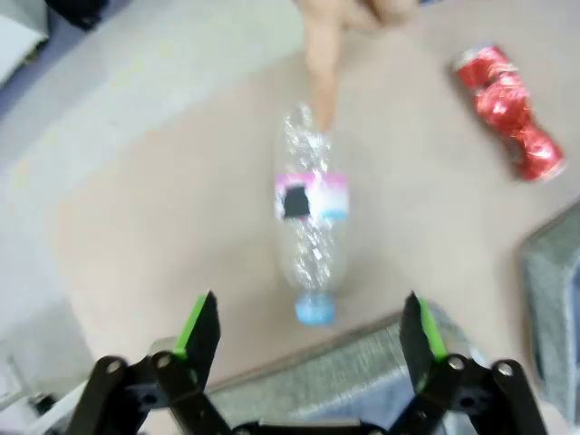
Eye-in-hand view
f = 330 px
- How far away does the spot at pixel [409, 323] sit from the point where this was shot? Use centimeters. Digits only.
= 12.6
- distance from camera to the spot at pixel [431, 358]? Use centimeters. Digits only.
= 9.7
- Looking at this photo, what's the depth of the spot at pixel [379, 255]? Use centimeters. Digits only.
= 28.5
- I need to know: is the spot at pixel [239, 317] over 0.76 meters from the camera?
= Nope.
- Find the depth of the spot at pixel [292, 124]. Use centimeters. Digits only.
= 25.9
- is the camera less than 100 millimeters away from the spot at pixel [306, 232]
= Nope.
